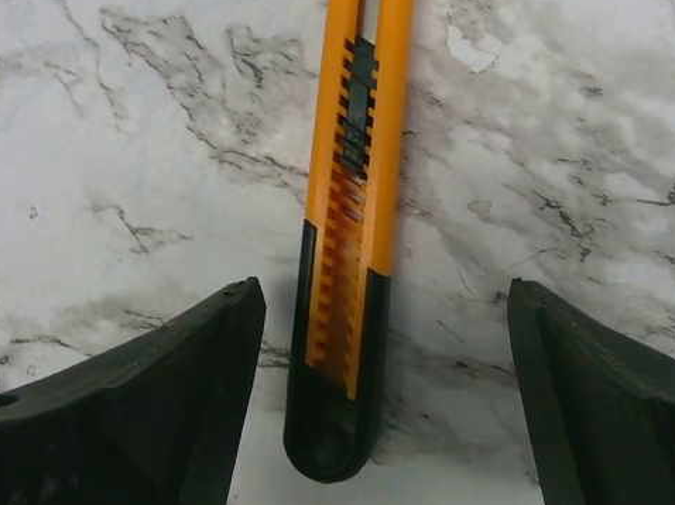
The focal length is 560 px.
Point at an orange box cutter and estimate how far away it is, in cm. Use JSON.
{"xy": [335, 387], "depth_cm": 14.6}
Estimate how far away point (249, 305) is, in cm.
14.1
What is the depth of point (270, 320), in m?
0.16
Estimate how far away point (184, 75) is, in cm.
16.6
